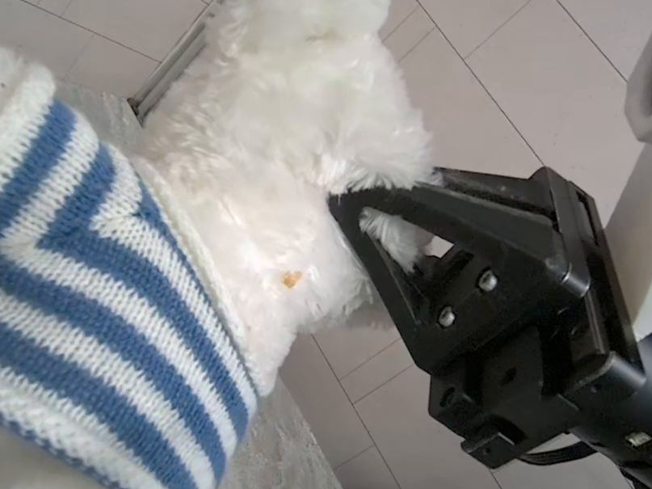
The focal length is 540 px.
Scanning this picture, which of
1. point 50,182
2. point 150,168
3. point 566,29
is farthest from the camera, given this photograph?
point 566,29

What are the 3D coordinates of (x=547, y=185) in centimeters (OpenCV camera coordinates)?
(8.0, -2.0, 20.9)

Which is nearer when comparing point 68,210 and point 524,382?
point 68,210

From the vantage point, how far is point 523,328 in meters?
0.194

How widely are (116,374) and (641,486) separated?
23.3 centimetres

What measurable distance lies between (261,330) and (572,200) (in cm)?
12.4

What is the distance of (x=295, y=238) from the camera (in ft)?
0.597

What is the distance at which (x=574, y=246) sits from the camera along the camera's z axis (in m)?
0.189

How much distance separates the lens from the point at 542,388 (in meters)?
0.180

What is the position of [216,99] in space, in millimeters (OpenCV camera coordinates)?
(-36, -43, 171)

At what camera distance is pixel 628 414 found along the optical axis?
19.2 centimetres

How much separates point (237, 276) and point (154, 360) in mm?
38

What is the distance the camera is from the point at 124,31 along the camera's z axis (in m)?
0.790

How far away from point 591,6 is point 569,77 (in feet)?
0.261

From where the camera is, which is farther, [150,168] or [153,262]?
[150,168]

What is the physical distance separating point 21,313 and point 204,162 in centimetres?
6.9

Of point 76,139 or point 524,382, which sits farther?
point 524,382

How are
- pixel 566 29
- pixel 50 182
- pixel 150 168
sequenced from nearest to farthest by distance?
pixel 50 182 → pixel 150 168 → pixel 566 29

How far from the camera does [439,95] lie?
0.750 m

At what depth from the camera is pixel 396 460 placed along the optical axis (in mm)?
772

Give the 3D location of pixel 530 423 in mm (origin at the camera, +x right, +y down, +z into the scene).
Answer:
(67, 56, 187)

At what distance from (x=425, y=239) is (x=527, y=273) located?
0.044 m

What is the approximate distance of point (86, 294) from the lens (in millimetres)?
130
